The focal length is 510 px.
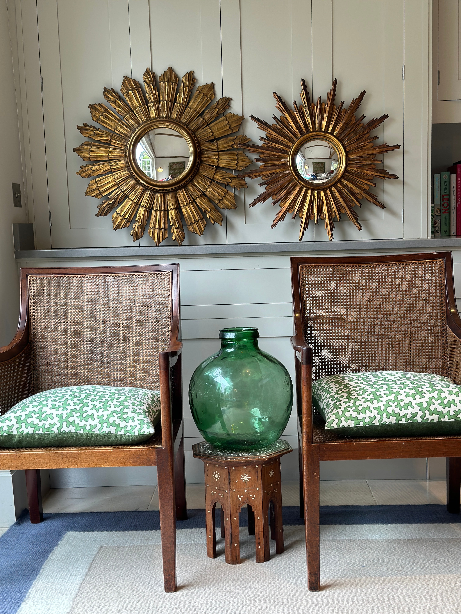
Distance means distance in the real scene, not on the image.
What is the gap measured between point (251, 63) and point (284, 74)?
0.15 metres

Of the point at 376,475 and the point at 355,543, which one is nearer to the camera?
the point at 355,543

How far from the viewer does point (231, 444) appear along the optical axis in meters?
1.57

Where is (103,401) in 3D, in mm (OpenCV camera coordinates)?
(-362, 271, 1464)

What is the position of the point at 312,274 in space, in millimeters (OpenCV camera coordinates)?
(300, -118, 1883)

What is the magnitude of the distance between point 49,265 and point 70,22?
104 cm

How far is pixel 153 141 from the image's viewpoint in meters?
2.18

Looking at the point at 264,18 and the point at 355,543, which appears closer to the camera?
the point at 355,543

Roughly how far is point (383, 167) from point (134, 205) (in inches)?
42.9

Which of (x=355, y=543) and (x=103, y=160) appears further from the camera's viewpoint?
(x=103, y=160)

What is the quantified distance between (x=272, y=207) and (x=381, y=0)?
974mm

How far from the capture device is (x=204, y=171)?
86.5 inches

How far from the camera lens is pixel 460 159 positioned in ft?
8.68

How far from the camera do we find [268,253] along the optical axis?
2115 mm

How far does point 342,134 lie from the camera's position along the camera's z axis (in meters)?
2.18

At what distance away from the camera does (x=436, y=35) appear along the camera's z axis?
7.59 feet

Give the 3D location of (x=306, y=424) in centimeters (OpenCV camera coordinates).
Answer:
(21, 32, 141)

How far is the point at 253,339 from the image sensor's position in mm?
1608

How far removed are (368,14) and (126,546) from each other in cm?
229

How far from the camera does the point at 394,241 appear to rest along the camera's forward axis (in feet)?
6.81

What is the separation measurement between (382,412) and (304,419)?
0.71ft
